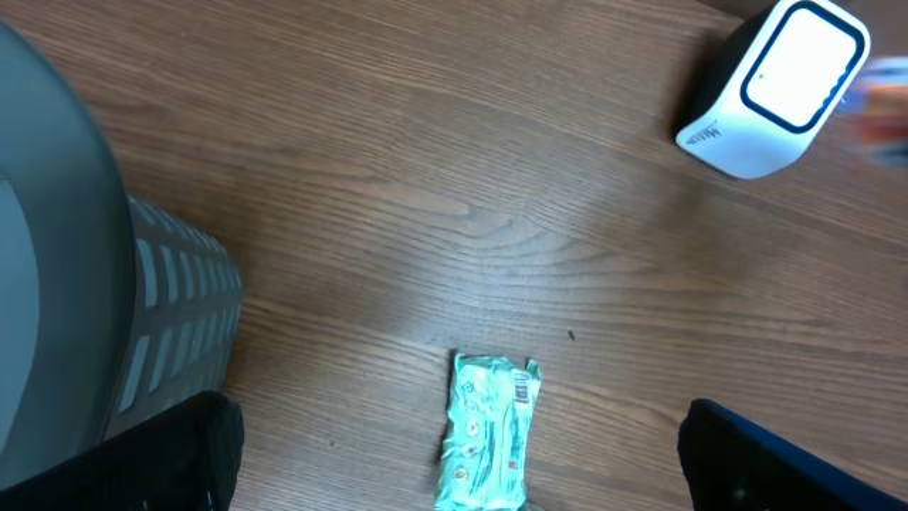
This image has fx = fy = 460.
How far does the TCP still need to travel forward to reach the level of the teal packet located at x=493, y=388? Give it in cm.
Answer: ~22 centimeters
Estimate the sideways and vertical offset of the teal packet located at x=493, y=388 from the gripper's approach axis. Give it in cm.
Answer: 3 centimeters to the right; 19 centimeters down
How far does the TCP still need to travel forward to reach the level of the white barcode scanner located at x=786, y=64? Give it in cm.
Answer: ~32 centimeters
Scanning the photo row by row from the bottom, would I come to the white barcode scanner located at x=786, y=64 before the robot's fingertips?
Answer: no
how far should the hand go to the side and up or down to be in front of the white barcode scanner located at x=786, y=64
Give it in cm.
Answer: 26 centimeters to the right; 5 centimeters up
